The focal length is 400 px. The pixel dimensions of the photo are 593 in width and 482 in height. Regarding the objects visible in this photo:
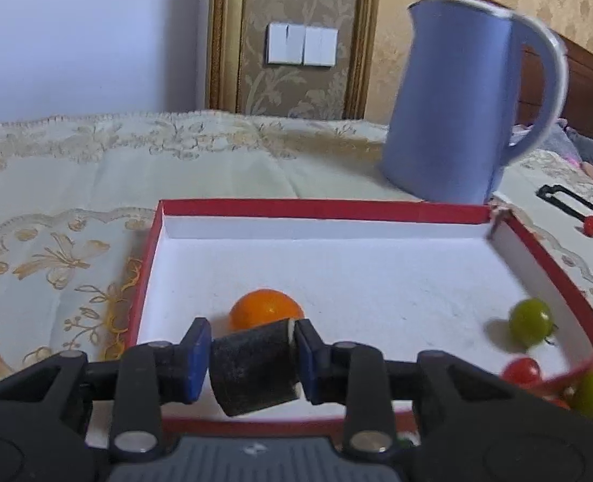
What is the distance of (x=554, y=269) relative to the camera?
0.29 metres

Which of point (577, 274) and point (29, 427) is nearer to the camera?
point (29, 427)

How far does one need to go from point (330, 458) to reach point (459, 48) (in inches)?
16.28

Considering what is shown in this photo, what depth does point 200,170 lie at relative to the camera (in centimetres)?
42.1

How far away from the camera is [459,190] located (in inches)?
16.66

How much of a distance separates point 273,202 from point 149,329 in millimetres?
139

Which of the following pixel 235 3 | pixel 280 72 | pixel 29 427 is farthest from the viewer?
pixel 280 72

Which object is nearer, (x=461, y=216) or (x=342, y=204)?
(x=342, y=204)

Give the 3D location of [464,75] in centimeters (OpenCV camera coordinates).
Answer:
(17.9, -16.9, 36.7)

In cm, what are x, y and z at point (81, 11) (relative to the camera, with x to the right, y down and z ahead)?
(-44.6, -49.0, 66.1)

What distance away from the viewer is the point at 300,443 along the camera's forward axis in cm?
6.2

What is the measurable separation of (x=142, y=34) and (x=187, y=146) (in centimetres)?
47.5

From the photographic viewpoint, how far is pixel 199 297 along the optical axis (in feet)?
0.85

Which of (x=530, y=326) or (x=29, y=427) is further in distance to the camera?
(x=530, y=326)

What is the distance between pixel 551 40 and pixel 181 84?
0.77m

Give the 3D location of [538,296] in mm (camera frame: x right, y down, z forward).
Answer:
(209, 48, 297)

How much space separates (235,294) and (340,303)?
0.236 feet

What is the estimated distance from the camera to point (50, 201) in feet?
1.08

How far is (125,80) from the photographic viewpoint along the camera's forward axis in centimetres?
78.5

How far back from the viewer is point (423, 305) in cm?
28.0

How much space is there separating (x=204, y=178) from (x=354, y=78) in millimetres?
662

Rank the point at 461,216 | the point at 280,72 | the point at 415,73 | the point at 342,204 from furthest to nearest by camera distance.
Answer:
the point at 280,72
the point at 415,73
the point at 461,216
the point at 342,204

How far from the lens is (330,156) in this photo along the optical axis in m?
0.51
